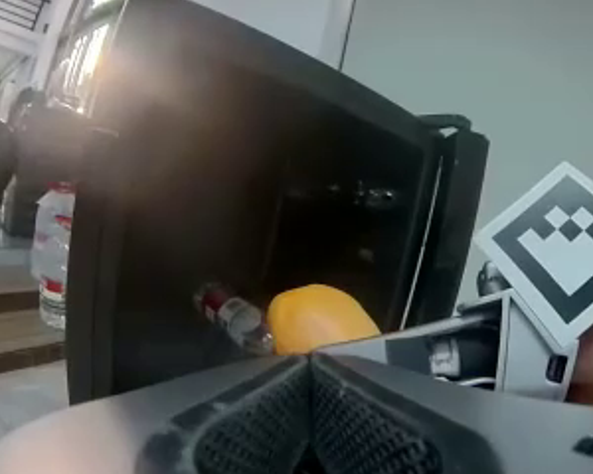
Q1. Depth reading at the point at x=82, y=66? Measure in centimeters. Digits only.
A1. 348.8

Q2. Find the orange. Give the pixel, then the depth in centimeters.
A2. x=313, y=316, 19.7 centimetres

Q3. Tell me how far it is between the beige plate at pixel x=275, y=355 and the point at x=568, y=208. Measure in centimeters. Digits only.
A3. Beige plate not visible.

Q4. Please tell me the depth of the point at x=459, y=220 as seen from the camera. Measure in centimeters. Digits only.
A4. 34.8

